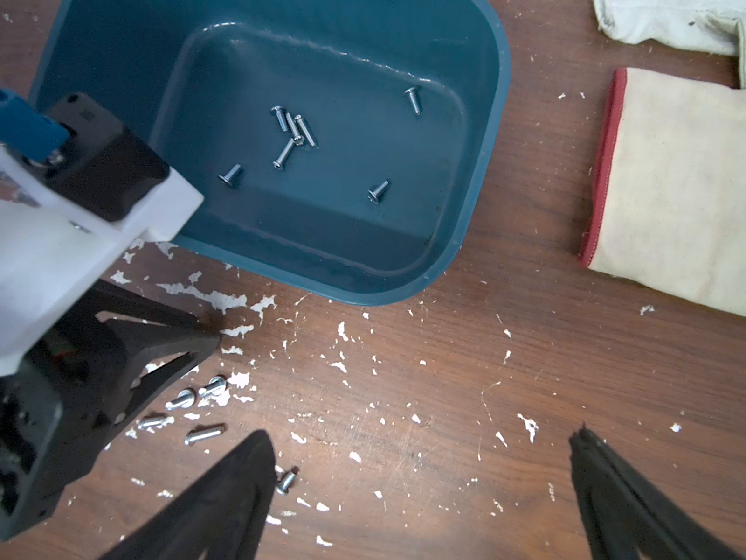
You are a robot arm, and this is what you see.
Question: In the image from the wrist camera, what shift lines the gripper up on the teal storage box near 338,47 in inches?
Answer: Left: 2.4 inches, then up: 4.8 inches

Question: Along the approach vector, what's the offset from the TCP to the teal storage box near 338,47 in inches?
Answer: 8.1 inches

